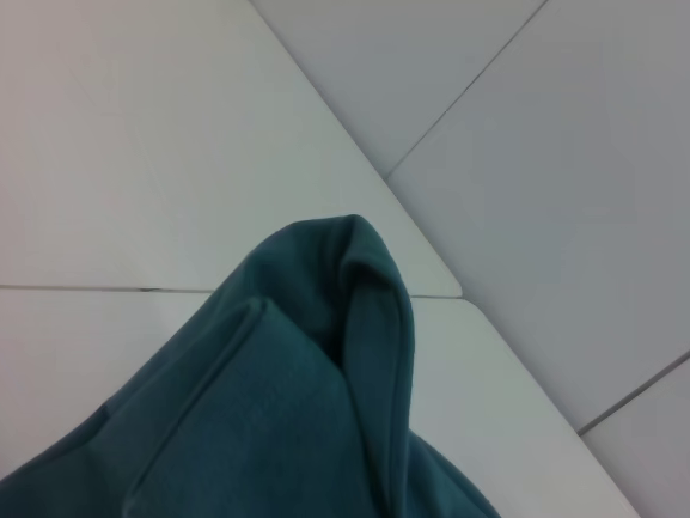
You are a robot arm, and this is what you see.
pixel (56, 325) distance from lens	15.9 inches
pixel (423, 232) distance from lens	36.2 inches
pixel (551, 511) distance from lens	24.7 inches
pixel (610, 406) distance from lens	30.6 inches
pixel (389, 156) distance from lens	37.5 inches
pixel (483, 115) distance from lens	34.6 inches
